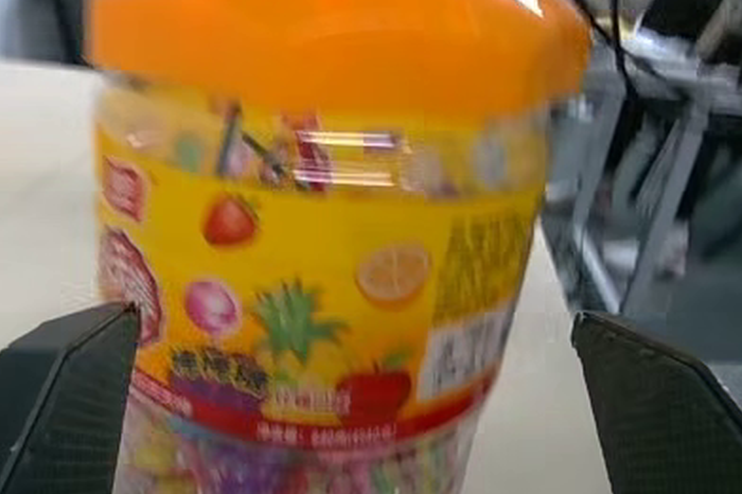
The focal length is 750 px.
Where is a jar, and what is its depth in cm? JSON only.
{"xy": [332, 207], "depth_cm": 15.0}
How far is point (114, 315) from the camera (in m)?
0.097
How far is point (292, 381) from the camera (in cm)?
16.8
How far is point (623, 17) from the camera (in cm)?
45.3
